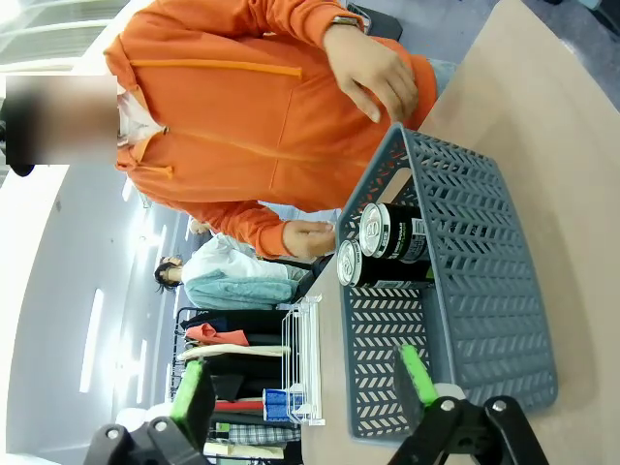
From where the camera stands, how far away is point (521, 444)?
73 mm

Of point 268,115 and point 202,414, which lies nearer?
point 202,414

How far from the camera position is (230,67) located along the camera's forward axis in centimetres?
51.3

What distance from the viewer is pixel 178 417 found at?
0.327ft

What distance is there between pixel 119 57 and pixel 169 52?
0.09m

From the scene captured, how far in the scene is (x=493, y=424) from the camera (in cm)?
8.1

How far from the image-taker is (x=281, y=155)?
60.9cm

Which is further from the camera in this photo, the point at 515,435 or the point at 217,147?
the point at 217,147

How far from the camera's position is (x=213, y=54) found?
1.628ft

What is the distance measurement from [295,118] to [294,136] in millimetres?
31

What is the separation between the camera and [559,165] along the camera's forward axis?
0.29m

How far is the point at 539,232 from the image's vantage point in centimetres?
31.5

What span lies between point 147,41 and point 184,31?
63 mm

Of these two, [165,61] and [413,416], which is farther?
[165,61]

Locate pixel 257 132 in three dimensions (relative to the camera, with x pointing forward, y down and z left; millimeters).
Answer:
(580, -190, 81)

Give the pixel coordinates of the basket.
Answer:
[484,292]

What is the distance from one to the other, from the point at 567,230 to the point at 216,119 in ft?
1.73

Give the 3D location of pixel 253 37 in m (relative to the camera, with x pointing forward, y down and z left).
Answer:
(0.544, -0.362, 0.090)
